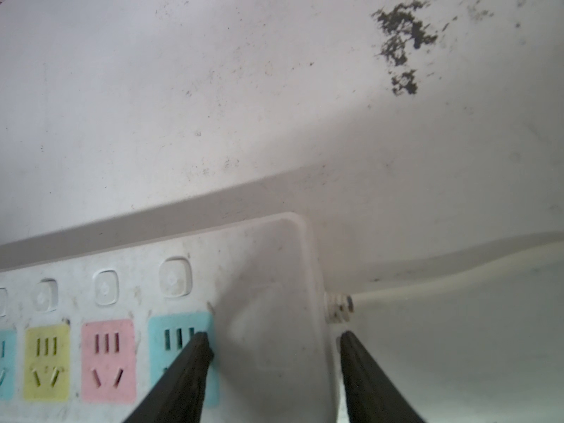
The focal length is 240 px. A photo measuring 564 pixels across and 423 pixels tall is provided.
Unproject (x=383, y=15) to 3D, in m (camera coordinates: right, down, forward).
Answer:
(0.052, -0.095, 0.123)

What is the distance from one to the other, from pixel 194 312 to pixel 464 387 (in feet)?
0.373

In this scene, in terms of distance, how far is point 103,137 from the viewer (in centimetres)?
16.9

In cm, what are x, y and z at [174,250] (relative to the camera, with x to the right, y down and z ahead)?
(-4.9, 1.6, 10.6)

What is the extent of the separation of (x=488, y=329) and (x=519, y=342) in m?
0.010

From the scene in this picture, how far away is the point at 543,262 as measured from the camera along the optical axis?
0.096 meters

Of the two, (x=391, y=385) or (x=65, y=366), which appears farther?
(x=65, y=366)

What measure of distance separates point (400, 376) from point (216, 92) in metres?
0.169

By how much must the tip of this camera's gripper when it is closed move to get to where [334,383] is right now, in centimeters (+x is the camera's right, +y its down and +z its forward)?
(2.2, 0.8, -0.9)

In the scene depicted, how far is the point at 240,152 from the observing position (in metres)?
0.137

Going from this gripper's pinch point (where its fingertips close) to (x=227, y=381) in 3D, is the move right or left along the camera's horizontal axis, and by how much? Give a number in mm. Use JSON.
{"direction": "left", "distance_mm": 17}

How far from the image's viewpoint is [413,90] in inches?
4.54

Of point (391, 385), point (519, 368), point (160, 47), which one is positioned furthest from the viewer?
point (160, 47)

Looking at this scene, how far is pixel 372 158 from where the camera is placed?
0.385 feet

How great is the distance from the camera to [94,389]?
111mm

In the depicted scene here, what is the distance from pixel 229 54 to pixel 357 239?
0.129 meters

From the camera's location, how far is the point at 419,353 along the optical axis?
0.104 m

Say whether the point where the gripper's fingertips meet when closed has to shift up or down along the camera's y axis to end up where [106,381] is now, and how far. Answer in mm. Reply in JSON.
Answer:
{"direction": "down", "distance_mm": 25}

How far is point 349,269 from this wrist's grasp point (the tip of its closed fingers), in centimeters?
4.7

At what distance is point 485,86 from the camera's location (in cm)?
10.7

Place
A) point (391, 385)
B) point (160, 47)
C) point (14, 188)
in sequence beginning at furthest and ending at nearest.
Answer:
point (14, 188) > point (160, 47) > point (391, 385)

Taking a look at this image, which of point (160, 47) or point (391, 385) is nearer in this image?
point (391, 385)

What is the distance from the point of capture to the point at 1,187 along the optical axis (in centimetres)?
19.6

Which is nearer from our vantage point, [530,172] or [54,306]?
[530,172]

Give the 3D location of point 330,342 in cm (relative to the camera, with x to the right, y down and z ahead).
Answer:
(1.8, 4.6, 9.0)

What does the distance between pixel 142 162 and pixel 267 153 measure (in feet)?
0.292
